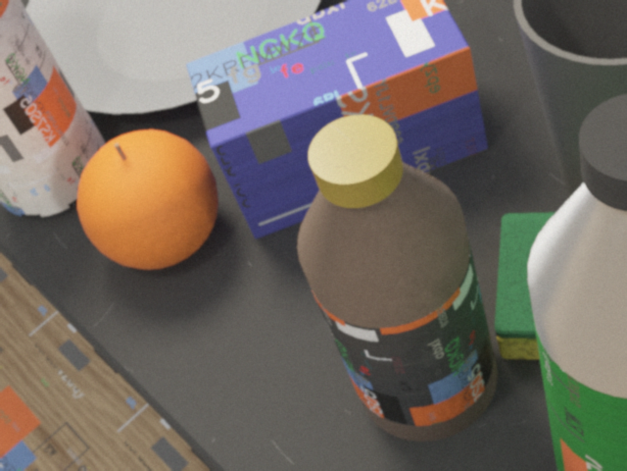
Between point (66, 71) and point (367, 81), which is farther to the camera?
point (66, 71)

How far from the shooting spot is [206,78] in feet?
1.722

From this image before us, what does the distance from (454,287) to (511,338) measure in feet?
0.269

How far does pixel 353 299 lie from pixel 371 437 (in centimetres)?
11.2

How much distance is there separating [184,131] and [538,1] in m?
0.227

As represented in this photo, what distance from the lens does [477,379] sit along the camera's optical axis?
0.445m

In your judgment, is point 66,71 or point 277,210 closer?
point 277,210

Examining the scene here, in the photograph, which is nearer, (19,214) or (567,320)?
(567,320)

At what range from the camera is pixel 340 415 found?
483 mm

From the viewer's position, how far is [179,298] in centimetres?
54.4

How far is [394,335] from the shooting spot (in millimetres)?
396

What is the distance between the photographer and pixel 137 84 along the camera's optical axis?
2.088 feet

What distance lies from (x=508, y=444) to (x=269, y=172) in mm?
169

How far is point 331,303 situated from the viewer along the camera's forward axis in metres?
0.392

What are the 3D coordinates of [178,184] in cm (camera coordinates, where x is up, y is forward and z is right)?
(2.4, 51.6, -6.4)

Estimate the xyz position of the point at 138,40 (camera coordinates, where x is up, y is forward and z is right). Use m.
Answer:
(0.119, 0.664, -0.107)

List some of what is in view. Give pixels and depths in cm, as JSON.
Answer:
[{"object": "box", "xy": [331, 81], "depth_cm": 50.3}]

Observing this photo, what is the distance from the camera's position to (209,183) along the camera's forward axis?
53.2cm
